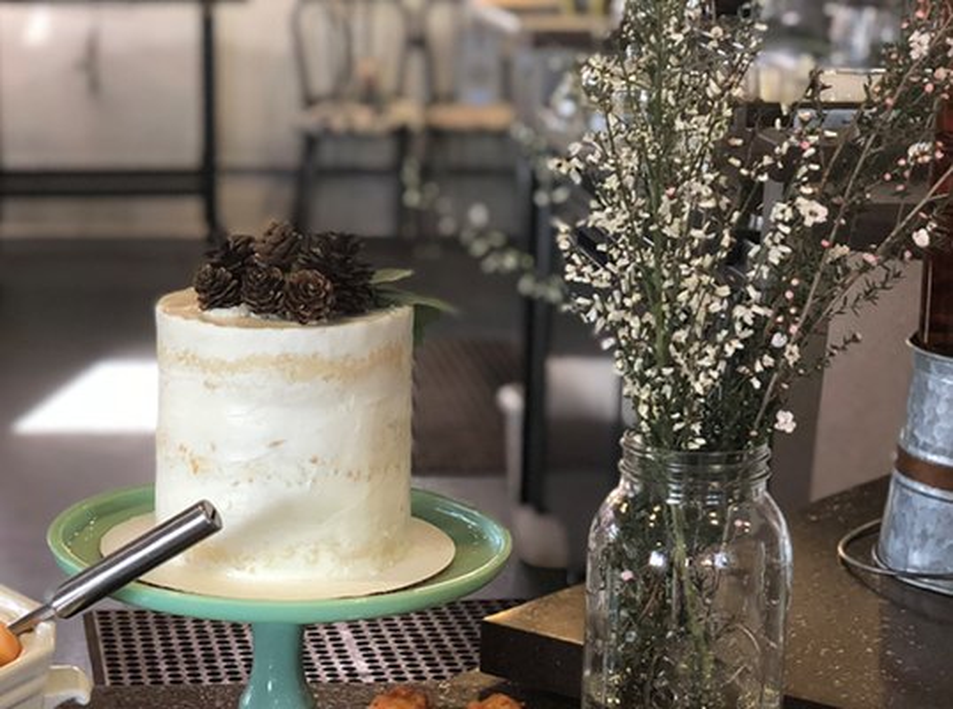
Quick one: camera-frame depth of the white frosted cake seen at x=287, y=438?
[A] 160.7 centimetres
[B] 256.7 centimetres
[A] 160.7 centimetres
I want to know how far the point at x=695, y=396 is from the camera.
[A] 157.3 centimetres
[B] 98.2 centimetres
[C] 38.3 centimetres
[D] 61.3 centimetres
[A] 157.3 centimetres
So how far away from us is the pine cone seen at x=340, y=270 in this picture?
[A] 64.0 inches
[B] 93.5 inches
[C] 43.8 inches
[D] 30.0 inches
[A] 64.0 inches
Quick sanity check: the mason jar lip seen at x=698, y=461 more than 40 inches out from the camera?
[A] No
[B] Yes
[B] Yes
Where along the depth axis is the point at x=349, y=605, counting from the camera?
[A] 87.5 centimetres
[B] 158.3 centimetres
[B] 158.3 centimetres
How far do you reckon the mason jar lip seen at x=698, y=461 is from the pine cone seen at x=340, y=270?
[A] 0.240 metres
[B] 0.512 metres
[A] 0.240 metres
